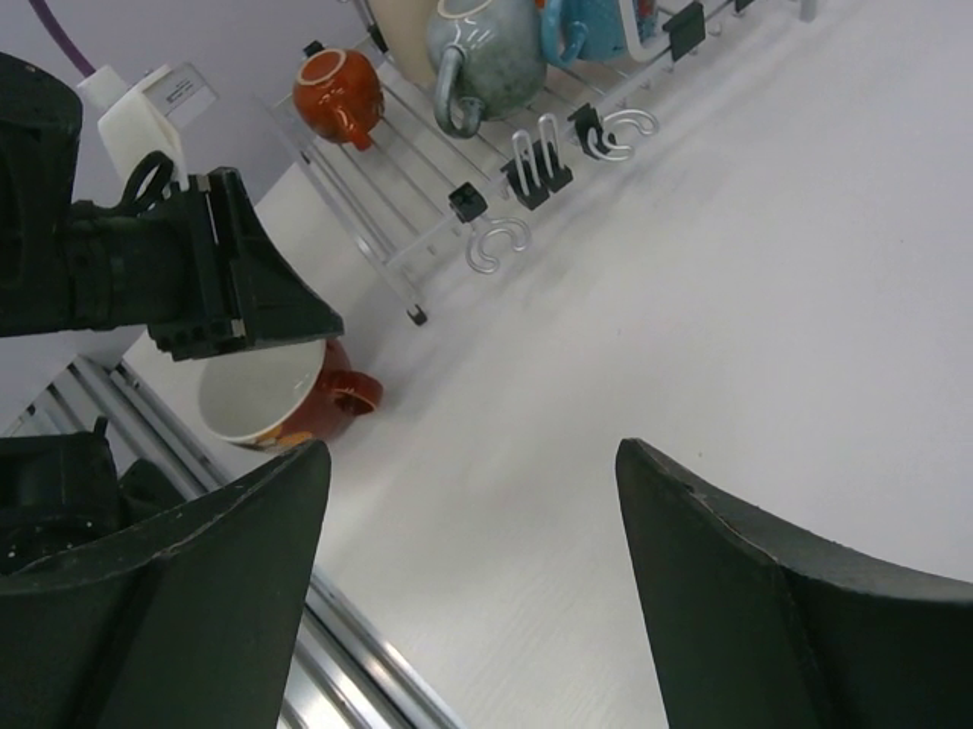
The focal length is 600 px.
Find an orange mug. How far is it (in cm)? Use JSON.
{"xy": [339, 99], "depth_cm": 52.9}
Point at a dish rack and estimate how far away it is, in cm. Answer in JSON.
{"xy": [414, 196], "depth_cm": 57.0}
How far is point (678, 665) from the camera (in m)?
0.10
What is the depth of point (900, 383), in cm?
34.1
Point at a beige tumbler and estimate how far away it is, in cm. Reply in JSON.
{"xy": [406, 46], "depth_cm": 54.1}
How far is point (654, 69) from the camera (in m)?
0.44
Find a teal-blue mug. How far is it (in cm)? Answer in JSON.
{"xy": [589, 26], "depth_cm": 46.9}
